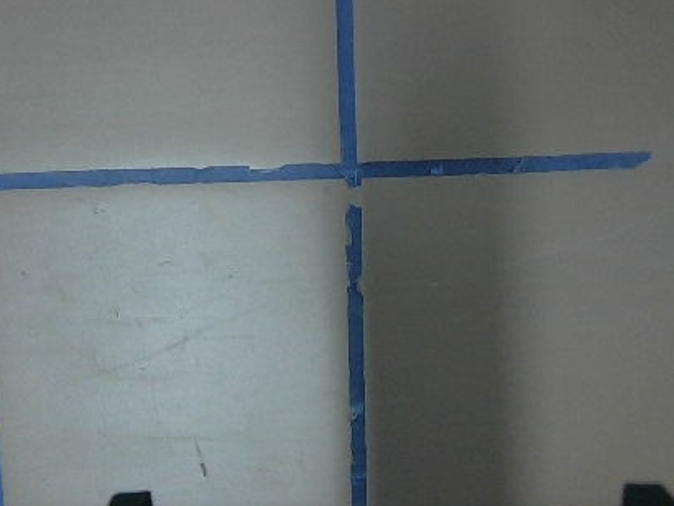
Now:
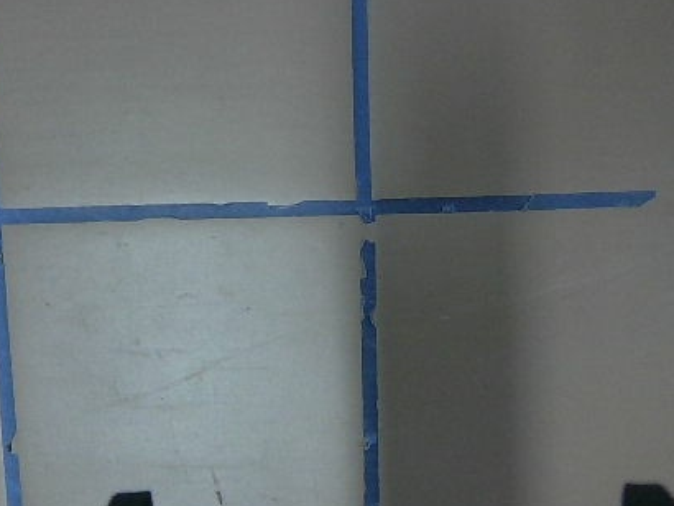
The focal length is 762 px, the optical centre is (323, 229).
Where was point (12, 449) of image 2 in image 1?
out of view
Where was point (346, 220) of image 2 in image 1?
[330, 185]
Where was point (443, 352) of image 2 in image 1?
[431, 319]
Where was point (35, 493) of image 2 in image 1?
[14, 467]
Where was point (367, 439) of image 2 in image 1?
[353, 409]
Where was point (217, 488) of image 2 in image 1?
[201, 460]
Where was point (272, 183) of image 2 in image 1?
[253, 146]
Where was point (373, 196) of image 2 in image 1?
[359, 159]
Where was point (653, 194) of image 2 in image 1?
[648, 155]
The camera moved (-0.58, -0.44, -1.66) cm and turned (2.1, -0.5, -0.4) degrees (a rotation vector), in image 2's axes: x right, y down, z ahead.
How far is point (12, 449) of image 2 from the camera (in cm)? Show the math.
In image 1: out of view, so can't triangulate
Depth: about 51.0 cm
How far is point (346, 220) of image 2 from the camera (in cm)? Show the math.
In image 1: (330, 185)
Lens distortion: small
Without the rotation = (330, 185) rotated by (-2.1, 0.5, 0.4) degrees = (337, 213)
Parallax in x = 337 - 346 = -9 px, too small to triangulate
Depth: about 49.0 cm
